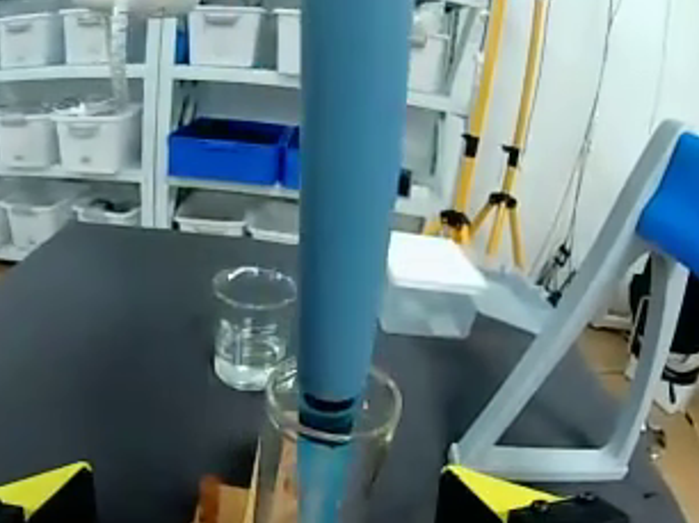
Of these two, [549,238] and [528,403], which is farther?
[549,238]

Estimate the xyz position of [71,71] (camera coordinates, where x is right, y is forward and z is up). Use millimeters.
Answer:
(-1045, 1557, 775)

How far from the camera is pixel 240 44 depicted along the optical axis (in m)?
1.615

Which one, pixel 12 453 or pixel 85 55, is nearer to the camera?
pixel 12 453

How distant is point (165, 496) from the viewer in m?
0.259

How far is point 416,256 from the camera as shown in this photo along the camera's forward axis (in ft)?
1.717

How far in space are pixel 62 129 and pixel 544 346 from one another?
1.820 meters

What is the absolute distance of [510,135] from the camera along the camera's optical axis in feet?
7.377

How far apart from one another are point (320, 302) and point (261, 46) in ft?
6.197

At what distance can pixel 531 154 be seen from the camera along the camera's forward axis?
230.7cm

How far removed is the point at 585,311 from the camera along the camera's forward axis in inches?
10.63

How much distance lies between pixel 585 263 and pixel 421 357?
22.4cm

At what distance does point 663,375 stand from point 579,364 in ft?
3.773

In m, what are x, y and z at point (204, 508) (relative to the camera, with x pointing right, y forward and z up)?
(-0.079, 0.240, -0.141)

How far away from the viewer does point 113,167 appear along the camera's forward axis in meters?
1.643

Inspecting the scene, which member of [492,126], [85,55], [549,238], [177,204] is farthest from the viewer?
[549,238]

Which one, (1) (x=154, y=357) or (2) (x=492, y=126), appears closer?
(1) (x=154, y=357)

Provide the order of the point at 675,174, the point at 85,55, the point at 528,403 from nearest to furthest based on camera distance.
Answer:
the point at 675,174, the point at 528,403, the point at 85,55

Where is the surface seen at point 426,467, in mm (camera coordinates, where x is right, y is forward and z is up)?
(60, 327, -147)

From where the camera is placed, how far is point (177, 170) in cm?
171.0

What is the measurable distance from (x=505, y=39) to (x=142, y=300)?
7.180 ft

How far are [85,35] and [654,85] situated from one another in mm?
2804

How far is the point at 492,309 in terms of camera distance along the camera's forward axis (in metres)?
0.498
